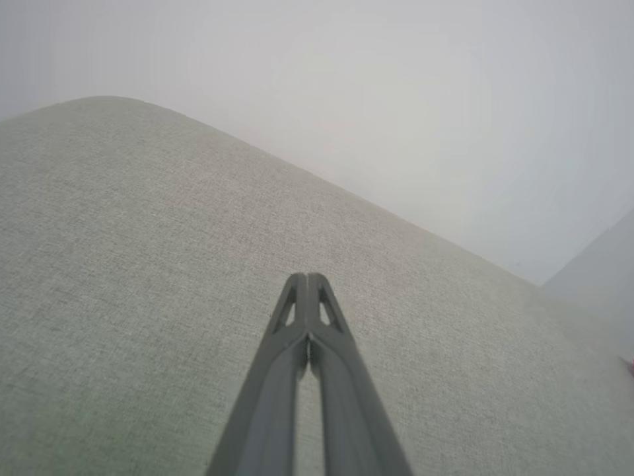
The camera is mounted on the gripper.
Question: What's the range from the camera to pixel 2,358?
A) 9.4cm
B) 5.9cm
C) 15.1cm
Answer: C)

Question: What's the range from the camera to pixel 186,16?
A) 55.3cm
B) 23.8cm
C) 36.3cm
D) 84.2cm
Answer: A)

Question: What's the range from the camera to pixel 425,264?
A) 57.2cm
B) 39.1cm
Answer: B)

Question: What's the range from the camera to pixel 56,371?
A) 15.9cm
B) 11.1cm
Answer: A)

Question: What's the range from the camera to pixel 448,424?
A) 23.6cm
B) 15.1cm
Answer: A)

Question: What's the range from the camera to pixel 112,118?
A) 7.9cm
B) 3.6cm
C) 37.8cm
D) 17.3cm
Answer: C)

